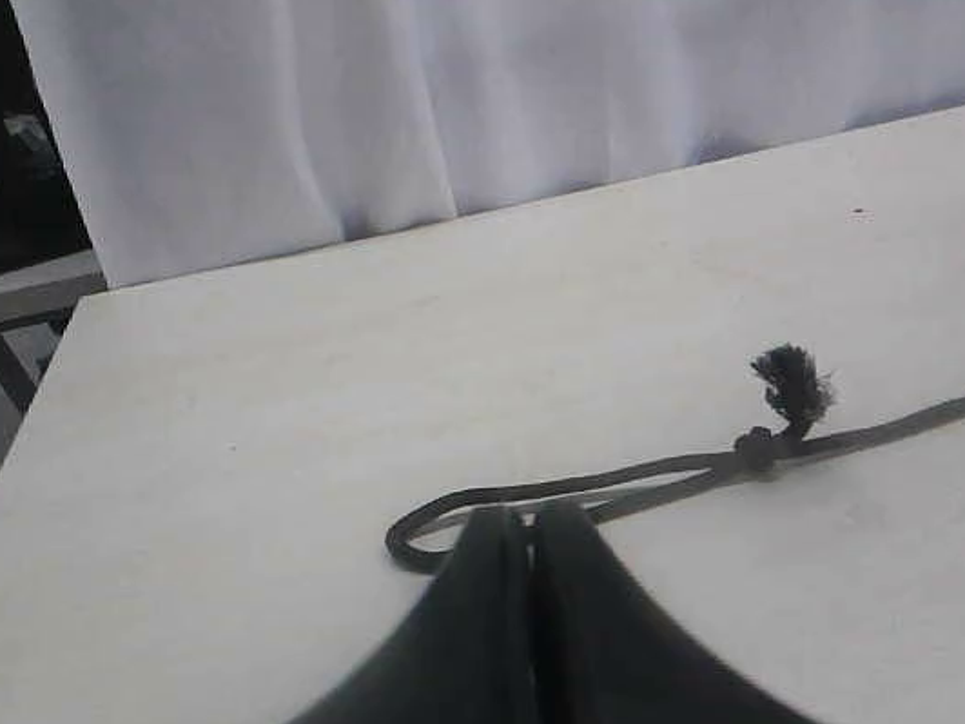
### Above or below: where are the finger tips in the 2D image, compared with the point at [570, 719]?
above

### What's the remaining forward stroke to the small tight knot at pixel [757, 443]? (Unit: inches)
10.8 in

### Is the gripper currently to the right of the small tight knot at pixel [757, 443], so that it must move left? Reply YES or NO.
NO

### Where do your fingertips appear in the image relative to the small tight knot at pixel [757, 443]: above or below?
below

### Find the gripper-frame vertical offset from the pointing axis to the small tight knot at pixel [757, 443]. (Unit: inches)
4.1 in down

